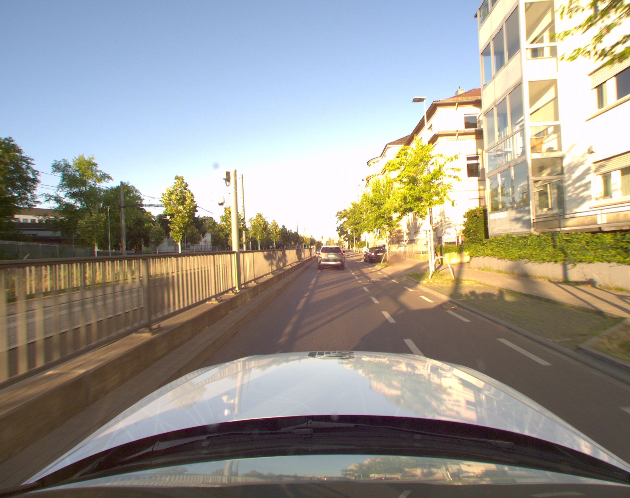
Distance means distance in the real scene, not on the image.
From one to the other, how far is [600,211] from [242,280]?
463 inches

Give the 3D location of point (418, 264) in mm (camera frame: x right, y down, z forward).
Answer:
(6859, 1023, 18167)

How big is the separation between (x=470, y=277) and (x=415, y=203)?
3.67m

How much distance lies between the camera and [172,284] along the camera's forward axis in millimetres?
4322

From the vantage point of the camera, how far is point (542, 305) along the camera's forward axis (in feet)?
19.9

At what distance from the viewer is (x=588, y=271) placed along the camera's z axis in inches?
292

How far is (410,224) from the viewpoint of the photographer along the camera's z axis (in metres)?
31.8

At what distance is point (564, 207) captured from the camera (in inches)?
404

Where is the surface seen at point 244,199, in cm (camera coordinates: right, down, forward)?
(-789, -551, 3168)

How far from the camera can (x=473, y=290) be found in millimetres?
8333

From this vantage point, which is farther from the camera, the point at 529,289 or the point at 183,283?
the point at 529,289

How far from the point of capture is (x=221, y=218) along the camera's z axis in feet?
90.1

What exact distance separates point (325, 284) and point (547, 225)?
329 inches

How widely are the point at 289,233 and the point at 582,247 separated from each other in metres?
51.6

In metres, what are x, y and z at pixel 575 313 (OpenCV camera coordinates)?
(5.16, 1.25, 5.32)

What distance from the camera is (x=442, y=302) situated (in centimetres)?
722

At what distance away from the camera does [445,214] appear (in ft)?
72.0

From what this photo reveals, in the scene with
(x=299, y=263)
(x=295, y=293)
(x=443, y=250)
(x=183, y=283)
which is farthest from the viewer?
(x=299, y=263)

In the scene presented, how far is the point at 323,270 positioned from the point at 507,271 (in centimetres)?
1049

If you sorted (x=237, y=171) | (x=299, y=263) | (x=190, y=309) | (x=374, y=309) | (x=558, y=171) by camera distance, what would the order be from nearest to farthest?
1. (x=190, y=309)
2. (x=374, y=309)
3. (x=237, y=171)
4. (x=558, y=171)
5. (x=299, y=263)

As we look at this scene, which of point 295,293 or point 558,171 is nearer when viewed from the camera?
point 295,293

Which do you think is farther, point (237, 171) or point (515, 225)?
point (515, 225)

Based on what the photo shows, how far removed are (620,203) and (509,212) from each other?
3607 mm
